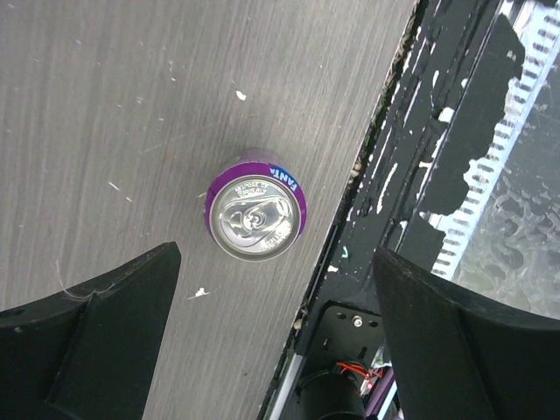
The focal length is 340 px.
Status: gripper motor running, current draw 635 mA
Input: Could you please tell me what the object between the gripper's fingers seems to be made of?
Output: It seems to be made of metal, probably aluminium.
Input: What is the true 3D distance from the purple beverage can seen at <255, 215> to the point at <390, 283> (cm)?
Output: 9.9cm.
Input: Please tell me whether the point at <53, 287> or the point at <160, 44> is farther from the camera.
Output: The point at <53, 287>.
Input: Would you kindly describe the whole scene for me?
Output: A drink can with a purple side and a silver top stands on a worn, grey-brown surface, seen from above between two dark gripper fingers. To the right, past the edge of the surface, there is a scuffed black area with peeling patches, a white ridged strip and a cloudy grey area. Some red wiring and a dark cylindrical part are visible near the bottom.
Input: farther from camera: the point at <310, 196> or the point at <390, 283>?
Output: The point at <310, 196>.
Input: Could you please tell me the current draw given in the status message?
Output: It is 635 mA.
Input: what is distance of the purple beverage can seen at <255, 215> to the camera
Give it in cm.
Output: 20.3cm.
